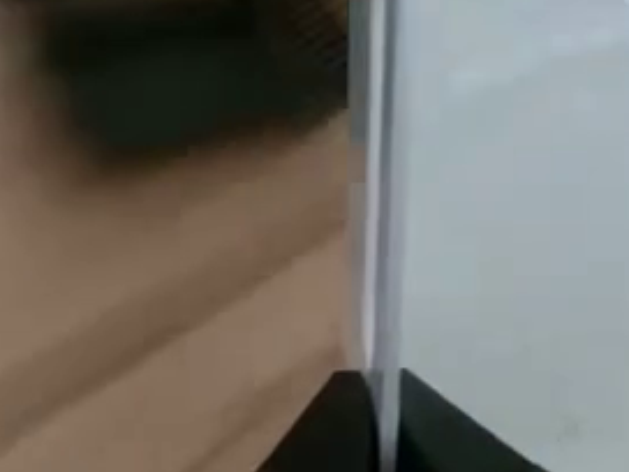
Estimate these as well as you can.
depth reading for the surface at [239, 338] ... 31.2 cm
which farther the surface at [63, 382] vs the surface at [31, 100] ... The surface at [31, 100]
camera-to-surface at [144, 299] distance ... 30.7 cm
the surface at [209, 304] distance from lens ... 31.5 cm
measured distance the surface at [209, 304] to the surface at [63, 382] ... 6.7 cm
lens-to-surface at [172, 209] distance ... 32.9 cm
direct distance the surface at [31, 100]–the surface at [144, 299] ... 10.5 cm
